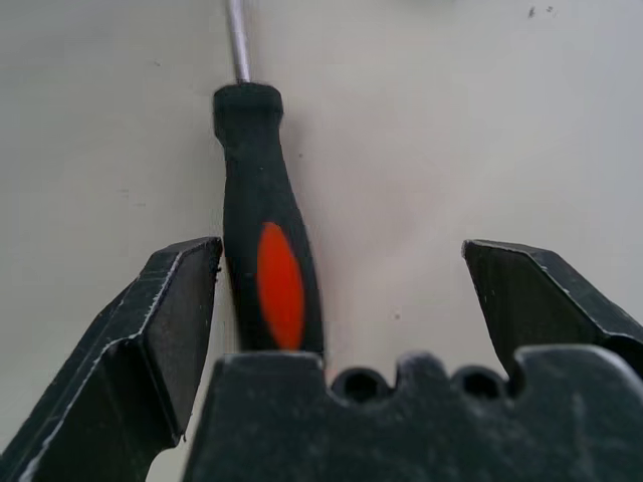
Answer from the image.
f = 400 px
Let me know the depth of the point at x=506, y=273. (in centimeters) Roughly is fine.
8 cm
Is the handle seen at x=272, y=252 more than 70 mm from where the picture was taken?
Yes
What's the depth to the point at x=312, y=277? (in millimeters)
114 mm
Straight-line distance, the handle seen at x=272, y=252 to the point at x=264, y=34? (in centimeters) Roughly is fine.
8 cm
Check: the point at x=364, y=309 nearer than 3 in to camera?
No
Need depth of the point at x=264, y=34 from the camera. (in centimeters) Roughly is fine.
14 cm
